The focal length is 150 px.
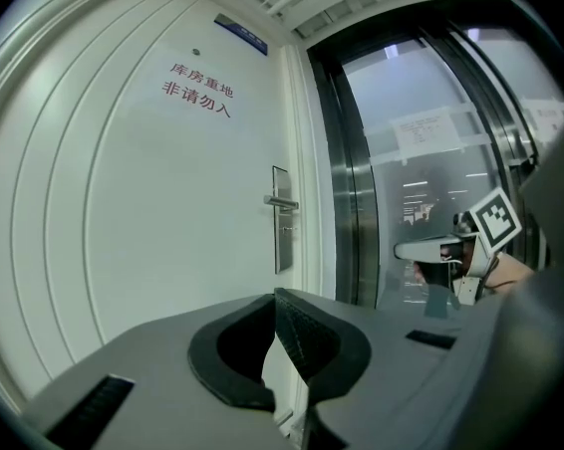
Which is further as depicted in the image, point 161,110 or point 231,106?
point 231,106

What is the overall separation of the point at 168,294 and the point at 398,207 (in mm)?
924

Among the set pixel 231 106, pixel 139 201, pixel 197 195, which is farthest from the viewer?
pixel 231 106

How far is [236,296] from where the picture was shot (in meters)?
0.333

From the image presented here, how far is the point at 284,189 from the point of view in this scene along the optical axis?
487mm

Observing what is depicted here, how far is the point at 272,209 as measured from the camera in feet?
1.462

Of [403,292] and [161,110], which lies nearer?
[161,110]

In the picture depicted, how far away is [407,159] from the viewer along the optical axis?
0.607 m

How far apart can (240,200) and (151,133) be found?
246 mm

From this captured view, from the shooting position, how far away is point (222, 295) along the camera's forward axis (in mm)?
306

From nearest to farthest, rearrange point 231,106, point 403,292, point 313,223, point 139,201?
point 139,201, point 231,106, point 313,223, point 403,292

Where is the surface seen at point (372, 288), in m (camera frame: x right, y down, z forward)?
(0.477, 0.335, 0.704)

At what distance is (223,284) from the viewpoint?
1.023ft

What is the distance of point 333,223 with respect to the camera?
2.323 ft

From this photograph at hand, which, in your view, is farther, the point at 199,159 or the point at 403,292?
the point at 403,292

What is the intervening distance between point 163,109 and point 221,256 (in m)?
0.352

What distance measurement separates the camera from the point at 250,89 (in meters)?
0.396

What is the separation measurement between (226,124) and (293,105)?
0.369 m

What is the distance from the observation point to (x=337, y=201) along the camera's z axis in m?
0.733

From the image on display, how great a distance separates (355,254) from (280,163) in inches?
22.77

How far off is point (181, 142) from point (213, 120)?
111mm

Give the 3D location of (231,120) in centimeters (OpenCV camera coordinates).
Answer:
(-13.5, -28.5, 34.5)

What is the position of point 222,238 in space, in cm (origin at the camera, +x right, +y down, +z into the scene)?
(-13.2, 3.1, 31.9)
